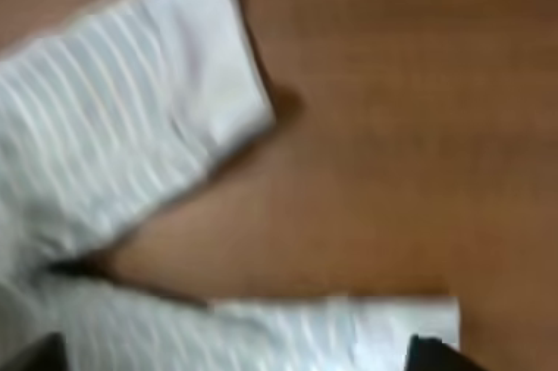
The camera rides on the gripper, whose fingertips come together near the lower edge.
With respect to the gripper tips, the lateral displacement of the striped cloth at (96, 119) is 0.069 m left.
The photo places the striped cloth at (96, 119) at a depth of 0.211 m.
